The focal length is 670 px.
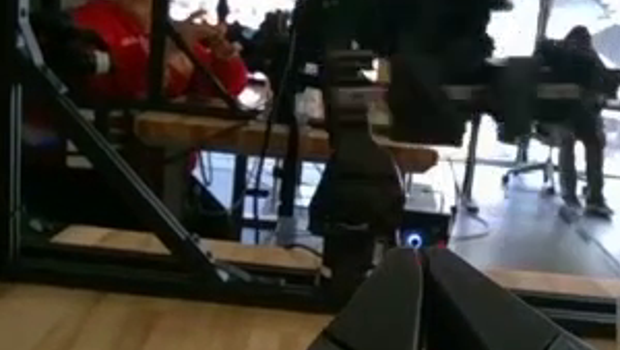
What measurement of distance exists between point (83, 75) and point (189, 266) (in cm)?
118.2

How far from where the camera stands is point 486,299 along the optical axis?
0.273 ft

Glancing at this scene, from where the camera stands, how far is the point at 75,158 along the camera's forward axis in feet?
6.12

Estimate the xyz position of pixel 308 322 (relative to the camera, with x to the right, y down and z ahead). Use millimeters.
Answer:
(1, 146, 673)

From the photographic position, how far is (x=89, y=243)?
2.593 feet

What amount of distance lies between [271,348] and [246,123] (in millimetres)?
1168

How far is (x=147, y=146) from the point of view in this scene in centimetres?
175.6

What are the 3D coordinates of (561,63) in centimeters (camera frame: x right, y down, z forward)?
(17.0, -7.5, 43.9)

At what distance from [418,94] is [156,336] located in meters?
0.34

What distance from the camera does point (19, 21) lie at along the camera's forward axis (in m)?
0.66

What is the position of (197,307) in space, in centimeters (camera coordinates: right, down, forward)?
(-11.1, 13.2, 68.7)

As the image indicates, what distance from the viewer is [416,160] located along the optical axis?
1.67 metres

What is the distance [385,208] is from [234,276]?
0.564 ft

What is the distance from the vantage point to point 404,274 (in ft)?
0.30

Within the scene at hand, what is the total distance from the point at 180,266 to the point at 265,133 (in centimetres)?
99.3

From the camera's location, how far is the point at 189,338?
0.62 meters

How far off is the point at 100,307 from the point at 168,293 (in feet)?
0.22

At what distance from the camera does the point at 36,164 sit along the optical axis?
1.91m
